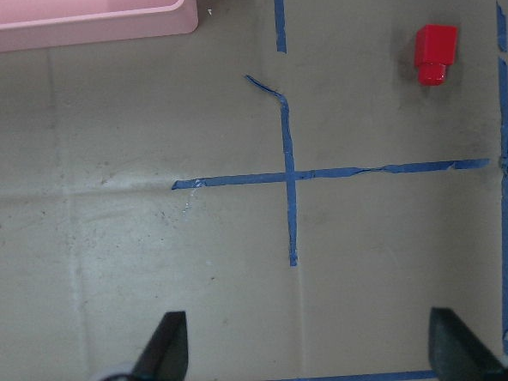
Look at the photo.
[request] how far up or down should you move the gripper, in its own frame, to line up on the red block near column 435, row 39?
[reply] 0.165m up.
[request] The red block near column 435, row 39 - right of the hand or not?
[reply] Yes.
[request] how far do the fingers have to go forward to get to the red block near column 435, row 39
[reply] Roughly 0.258m.
